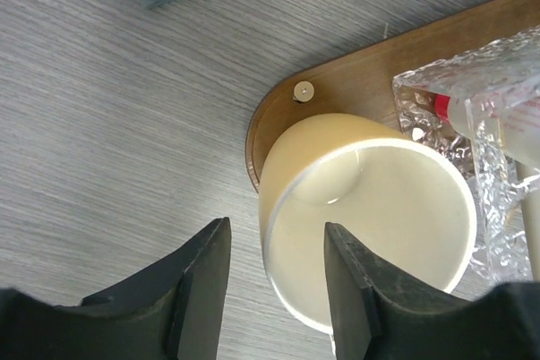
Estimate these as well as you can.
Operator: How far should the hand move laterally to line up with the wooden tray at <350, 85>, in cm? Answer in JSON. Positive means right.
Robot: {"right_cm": 4.3}
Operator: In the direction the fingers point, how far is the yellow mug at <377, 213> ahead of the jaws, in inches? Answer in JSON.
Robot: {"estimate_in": 1.4}
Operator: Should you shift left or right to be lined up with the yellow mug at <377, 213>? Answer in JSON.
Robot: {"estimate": "right"}
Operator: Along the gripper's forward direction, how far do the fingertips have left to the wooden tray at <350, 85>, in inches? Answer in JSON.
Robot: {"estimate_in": 4.0}
